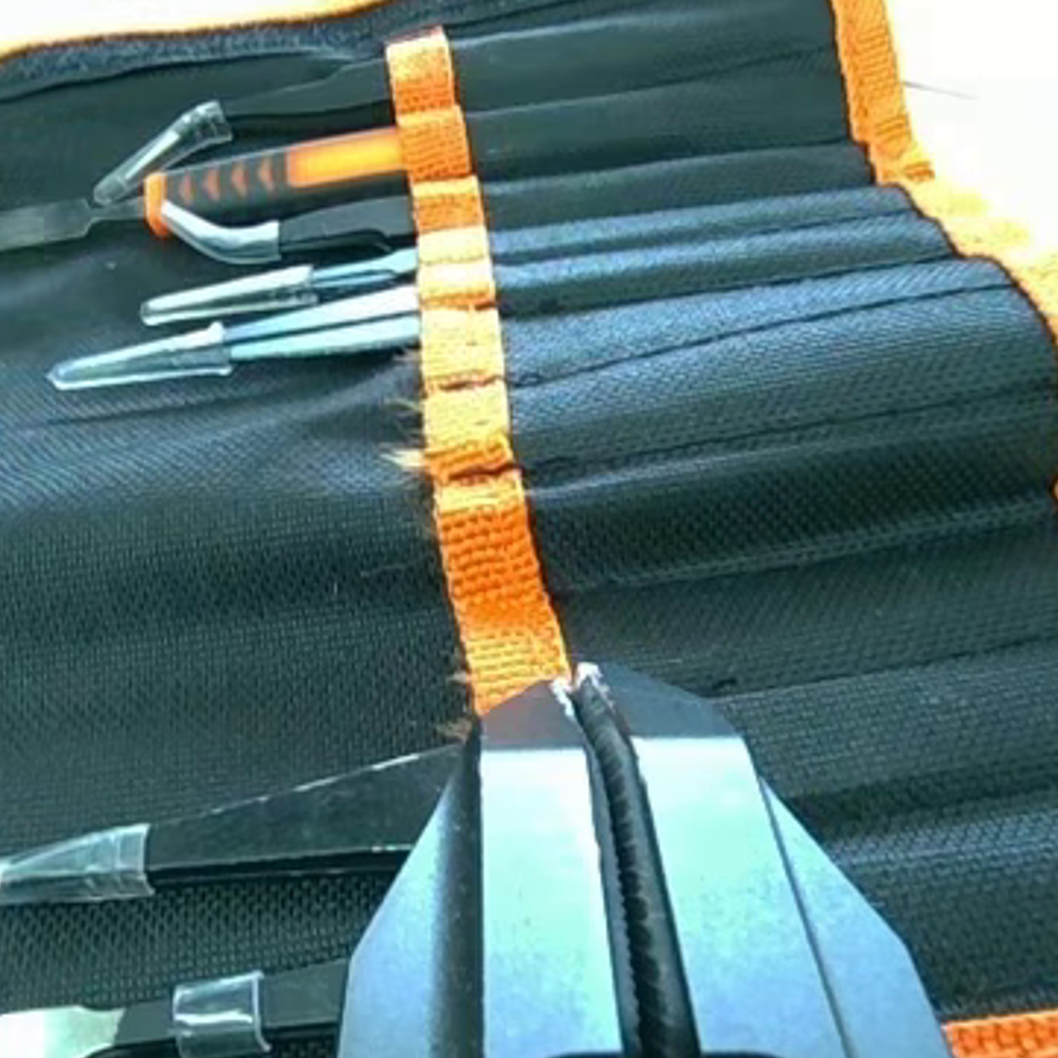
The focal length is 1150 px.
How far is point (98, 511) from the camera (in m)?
0.136
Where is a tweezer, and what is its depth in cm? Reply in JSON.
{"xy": [370, 323], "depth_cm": 15.8}
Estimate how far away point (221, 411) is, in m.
0.156
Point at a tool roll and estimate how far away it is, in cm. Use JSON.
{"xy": [748, 420], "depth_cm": 12.8}
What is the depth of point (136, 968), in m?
0.106
